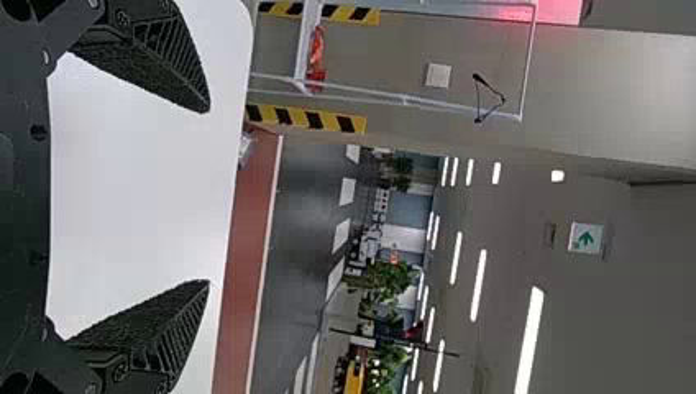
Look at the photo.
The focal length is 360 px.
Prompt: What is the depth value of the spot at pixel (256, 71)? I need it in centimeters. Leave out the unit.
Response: 209.0

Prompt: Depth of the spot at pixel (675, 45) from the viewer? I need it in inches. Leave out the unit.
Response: 69.9

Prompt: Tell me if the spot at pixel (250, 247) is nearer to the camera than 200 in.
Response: Yes.

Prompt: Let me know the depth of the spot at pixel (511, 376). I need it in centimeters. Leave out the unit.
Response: 418.7

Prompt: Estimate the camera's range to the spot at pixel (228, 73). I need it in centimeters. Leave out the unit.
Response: 44.3

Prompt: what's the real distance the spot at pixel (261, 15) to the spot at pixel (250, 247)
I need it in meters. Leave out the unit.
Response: 1.712

